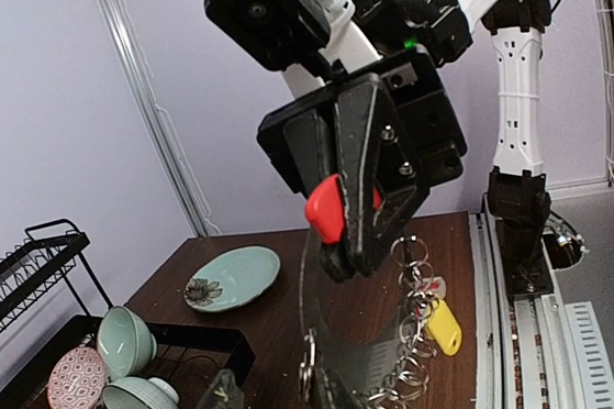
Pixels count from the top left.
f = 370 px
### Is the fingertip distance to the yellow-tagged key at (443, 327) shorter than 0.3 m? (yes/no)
yes

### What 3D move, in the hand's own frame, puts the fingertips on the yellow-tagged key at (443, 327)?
right: 0.099 m, down: 0.069 m and forward: 0.084 m

